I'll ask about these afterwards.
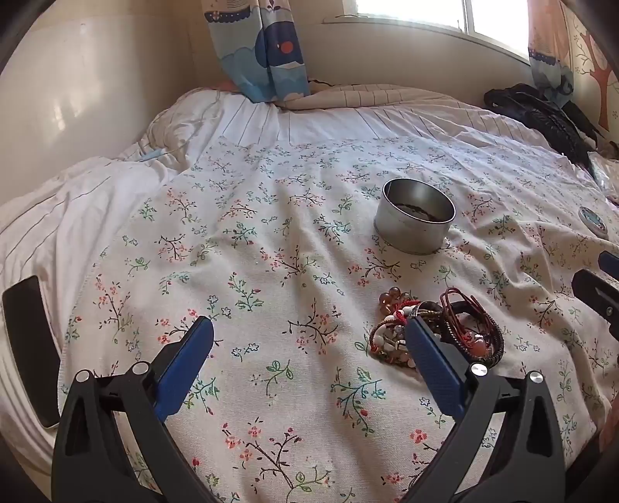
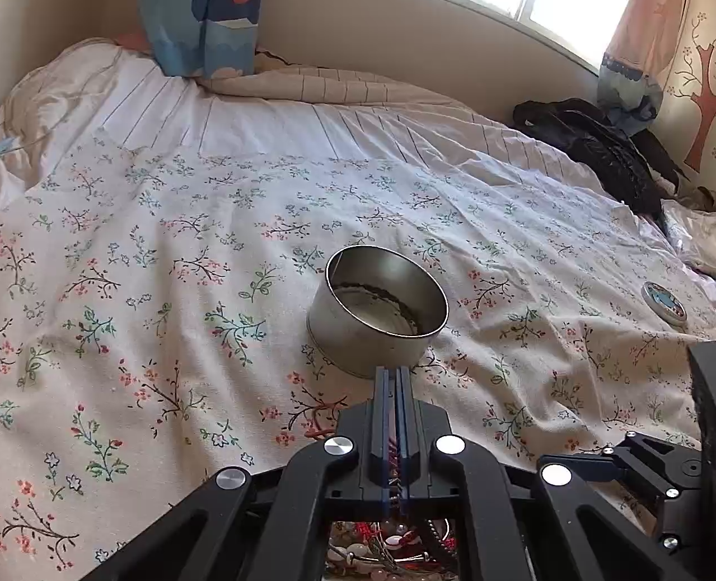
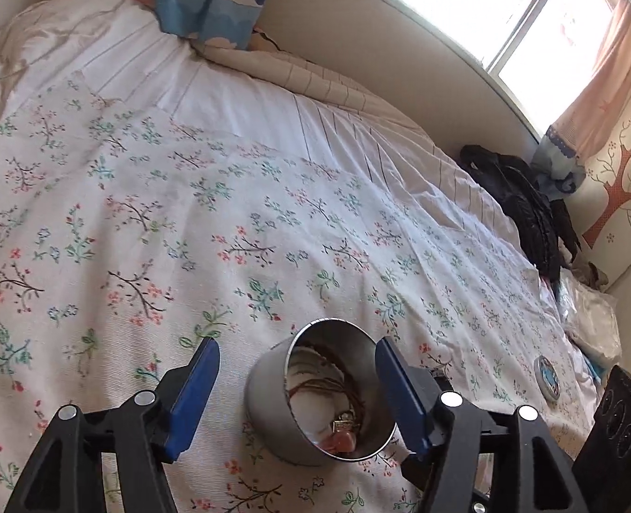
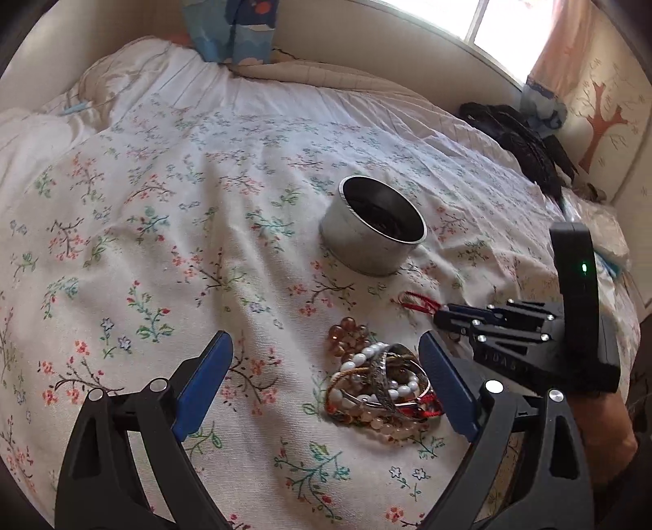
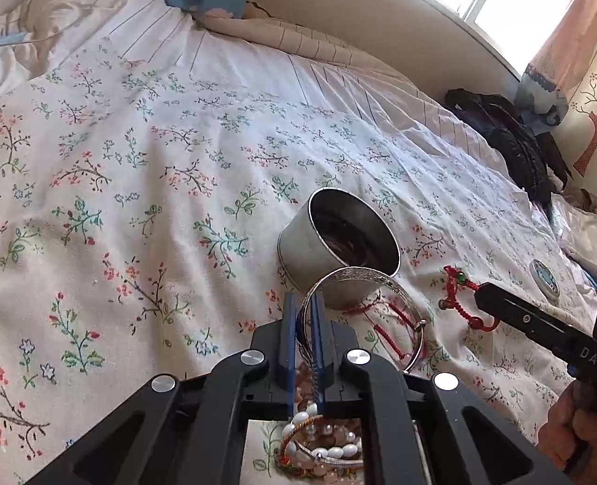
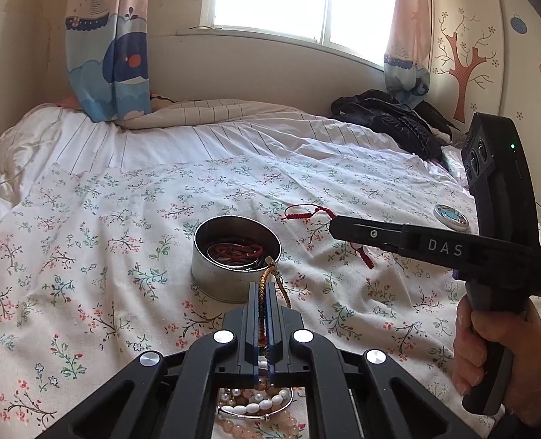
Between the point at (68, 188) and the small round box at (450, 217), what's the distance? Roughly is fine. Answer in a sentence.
They're about 87 cm apart.

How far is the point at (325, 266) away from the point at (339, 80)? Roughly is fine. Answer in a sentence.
I'd say 121 cm.

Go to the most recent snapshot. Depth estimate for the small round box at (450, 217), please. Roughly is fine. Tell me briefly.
43 cm from the camera.

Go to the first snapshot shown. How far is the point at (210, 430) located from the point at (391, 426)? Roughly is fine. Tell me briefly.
Somewhere around 12 cm.

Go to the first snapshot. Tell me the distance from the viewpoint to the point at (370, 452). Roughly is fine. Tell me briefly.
About 11 cm.

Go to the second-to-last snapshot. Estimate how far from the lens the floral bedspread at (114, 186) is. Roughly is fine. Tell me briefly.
About 21 cm.

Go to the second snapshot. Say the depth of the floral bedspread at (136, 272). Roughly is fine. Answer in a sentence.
Its depth is about 27 cm.

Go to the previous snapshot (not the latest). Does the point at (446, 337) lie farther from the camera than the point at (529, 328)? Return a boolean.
true

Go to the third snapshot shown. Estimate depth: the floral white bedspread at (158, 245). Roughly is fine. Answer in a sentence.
It's 20 cm away.

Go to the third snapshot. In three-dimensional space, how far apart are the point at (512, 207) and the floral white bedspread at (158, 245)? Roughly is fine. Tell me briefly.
Straight line: 98 cm.

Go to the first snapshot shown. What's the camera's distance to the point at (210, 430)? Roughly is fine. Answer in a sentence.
I'd say 12 cm.

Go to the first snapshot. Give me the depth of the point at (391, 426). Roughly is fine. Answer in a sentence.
I'd say 11 cm.

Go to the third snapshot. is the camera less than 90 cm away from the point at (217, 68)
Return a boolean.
true

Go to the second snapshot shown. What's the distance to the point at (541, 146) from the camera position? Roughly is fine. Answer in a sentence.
It's about 77 cm away.

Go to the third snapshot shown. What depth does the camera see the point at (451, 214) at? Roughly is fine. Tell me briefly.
61 cm.

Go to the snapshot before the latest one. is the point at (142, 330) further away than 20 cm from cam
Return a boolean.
false

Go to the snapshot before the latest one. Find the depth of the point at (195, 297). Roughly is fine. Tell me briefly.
Maybe 18 cm.

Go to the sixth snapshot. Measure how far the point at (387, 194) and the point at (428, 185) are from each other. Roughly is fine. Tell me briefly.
28 cm

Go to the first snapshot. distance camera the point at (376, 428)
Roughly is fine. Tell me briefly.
Roughly 11 cm.

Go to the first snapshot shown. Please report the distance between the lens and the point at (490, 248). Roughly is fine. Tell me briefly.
24 cm.

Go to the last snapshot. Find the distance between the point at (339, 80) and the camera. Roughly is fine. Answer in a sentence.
The camera is 112 cm from the point at (339, 80).

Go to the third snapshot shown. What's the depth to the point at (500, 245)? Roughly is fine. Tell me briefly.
Estimated at 67 cm.

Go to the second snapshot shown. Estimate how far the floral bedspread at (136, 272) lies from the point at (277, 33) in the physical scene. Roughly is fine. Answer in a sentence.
It's about 91 cm.

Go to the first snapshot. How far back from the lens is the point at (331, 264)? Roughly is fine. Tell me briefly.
About 25 cm from the camera.

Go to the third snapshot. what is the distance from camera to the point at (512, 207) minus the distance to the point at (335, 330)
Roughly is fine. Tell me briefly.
by 57 cm

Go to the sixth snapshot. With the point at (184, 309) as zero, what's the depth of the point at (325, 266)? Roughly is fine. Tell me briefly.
by 9 cm

